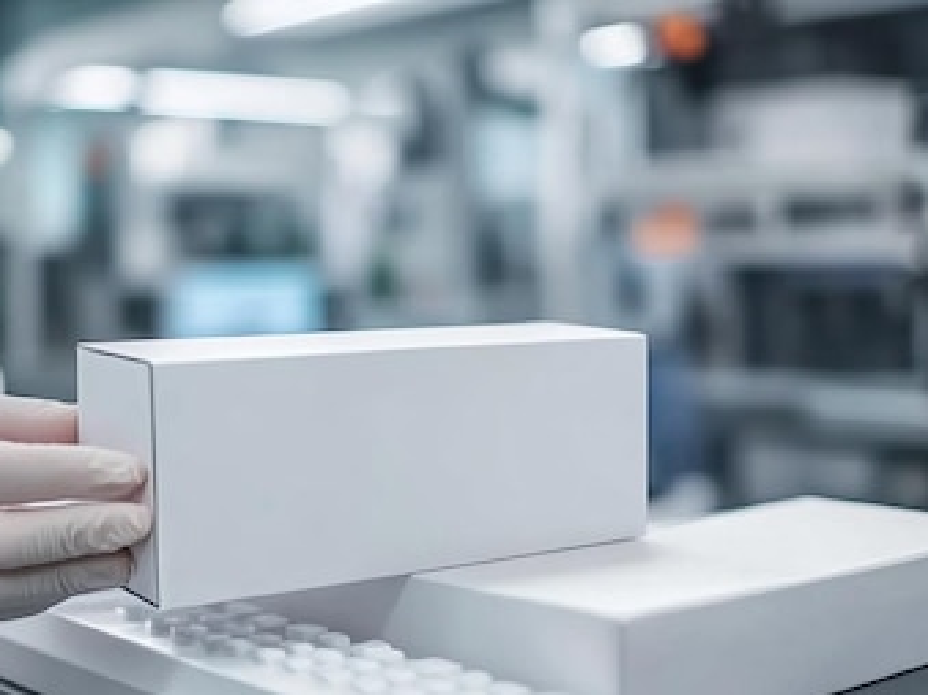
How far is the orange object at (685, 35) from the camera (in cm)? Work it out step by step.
Edge pixels: (655, 36), (709, 36)
True size ~ 11.9 cm
Size in the image = 709 - 655 = 54 px
Focal length ~ 1510 px
Depth = focal length * true size / size in the image = 1510 * 11.9 / 54 = 332.8 cm
